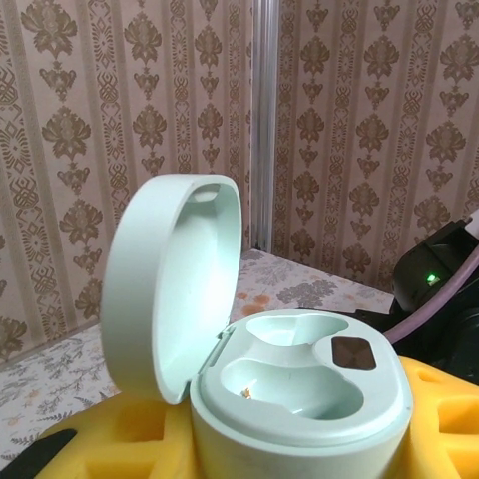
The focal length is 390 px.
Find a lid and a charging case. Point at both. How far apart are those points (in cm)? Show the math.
Lid: at (146, 281), depth ≈ 5.8 cm
Charging case: at (299, 393), depth ≈ 7.4 cm
Difference in the image plane ≈ 3.3 cm
Depth difference = 7.4 - 5.8 = 1.6 cm
Total distance = √(difference in the image plane² + depth difference²) = √(3.3² + 1.6²) = 3.7 cm
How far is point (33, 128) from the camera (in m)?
0.52
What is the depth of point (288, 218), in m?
0.94
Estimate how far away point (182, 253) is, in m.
0.09
